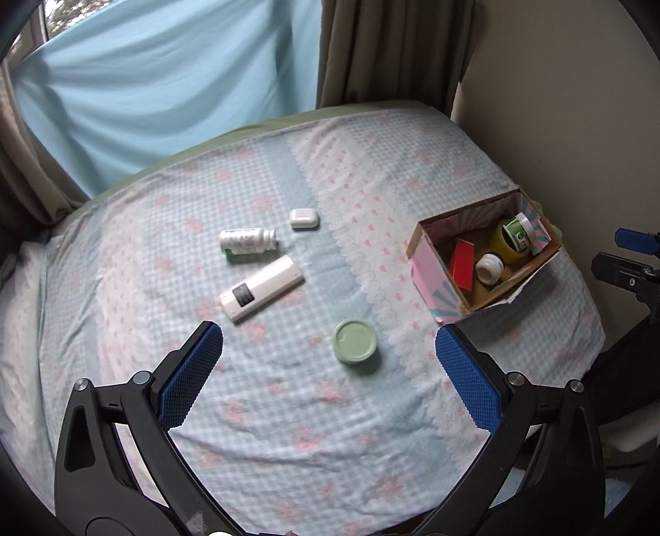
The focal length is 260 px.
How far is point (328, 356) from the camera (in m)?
0.388
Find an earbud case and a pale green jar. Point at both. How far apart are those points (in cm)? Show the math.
Earbud case: pixel (304, 219), depth ≈ 50.2 cm
Pale green jar: pixel (355, 341), depth ≈ 36.6 cm
Offset in the image plane ≈ 22.0 cm
Depth offset = 50.2 - 36.6 = 13.6 cm
Straight-line distance = √(offset in the image plane² + depth offset²) = √(22.0² + 13.6²) = 25.9 cm
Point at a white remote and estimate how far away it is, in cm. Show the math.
Position in the image: (262, 287)
Opposite edges: (252, 275), (269, 302)
Size in the image = √((269 - 252)² + (302 - 275)²) = 32 px
Actual size ≈ 5.7 cm
Distance = focal length × actual size / size in the image = 260 × 5.7 / 32 = 46.3 cm
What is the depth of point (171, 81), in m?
0.603
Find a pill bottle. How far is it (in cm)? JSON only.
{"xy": [248, 241], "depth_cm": 45.0}
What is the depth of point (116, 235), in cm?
49.8
